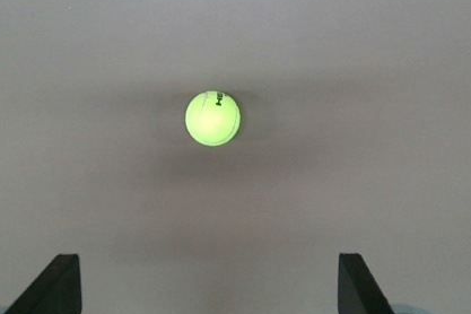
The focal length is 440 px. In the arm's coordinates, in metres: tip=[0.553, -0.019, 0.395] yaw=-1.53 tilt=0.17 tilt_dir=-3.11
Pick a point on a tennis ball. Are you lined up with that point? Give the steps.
Tennis ball: pixel (214, 112)
Spot straight below the gripper: (230, 67)
Offset right in the picture ≈ -0.018 m
Offset up in the picture ≈ -0.038 m
Picture right, in the arm's axes = (cos(yaw), sin(yaw)) = (cos(-1.53), sin(-1.53)) = (0.041, -0.999)
Picture up, in the arm's axes = (-sin(yaw), cos(yaw)) = (0.999, 0.041)
Move = offset right · picture right + offset up · picture up = -0.018 · (0.041, -0.999) + (-0.038) · (0.999, 0.041) = (-0.039, 0.016) m
New position = tip + move = (0.553, -0.019) + (-0.039, 0.016) = (0.514, -0.003) m
Distance to move = √((-0.039)² + 0.016²) = 0.042 m
Lined up (within 0.02 m)? 0.042 ≥ 0.02, so no
